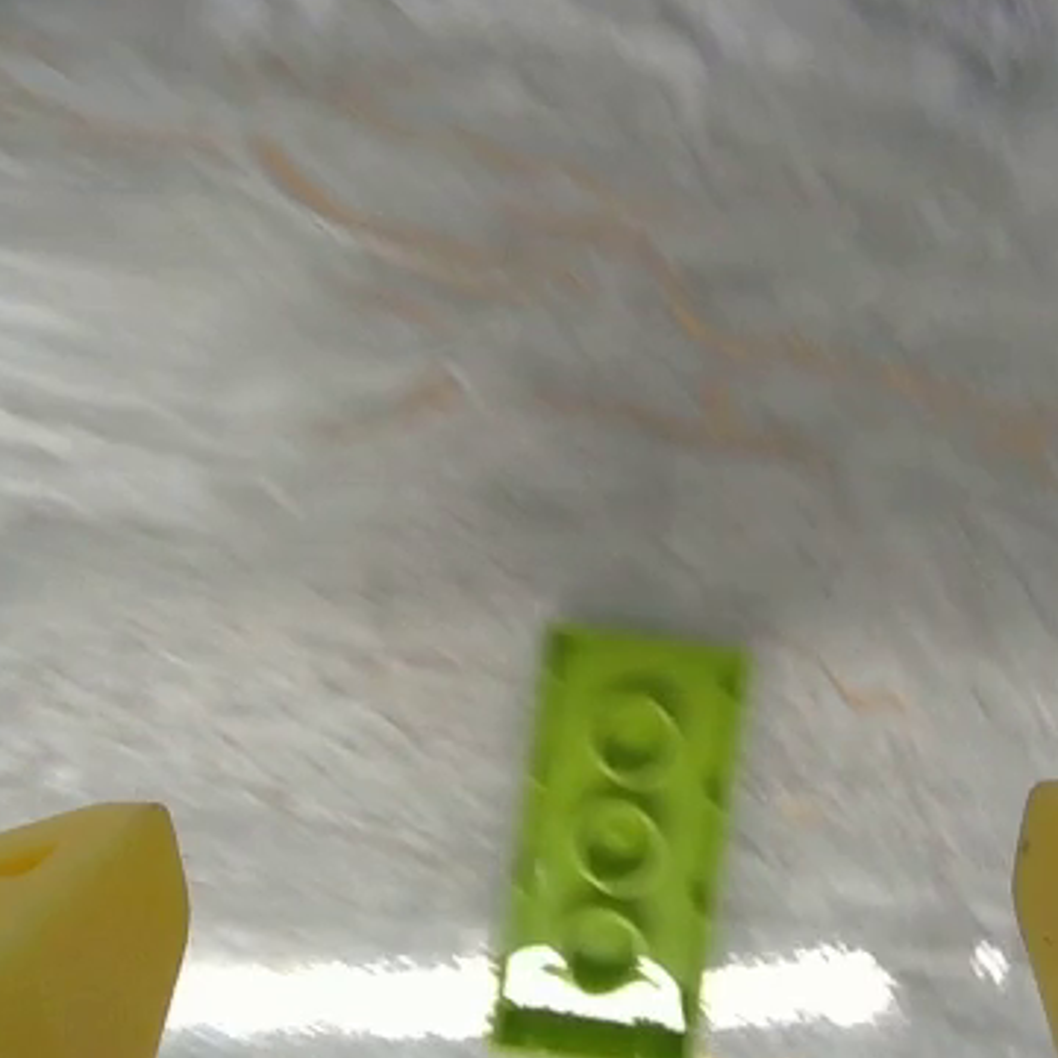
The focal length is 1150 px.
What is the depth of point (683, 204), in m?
0.19
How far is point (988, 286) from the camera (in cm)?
18.9
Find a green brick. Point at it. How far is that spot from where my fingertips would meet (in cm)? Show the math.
Where the fingertips would meet: at (599, 847), depth ≈ 9.3 cm
Green brick: at (636, 718), depth ≈ 17.4 cm
Ahead = object depth - fingertip depth = 17.4 - 9.3 = 8.1 cm
Right of the fingertips ≈ 0.7 cm
Down from the fingertips ≈ 1.1 cm
Total distance = √(ahead² + right² + down²) = √(8.1² + 0.7² + 1.1²) = 8.2 cm
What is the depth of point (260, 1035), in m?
0.18
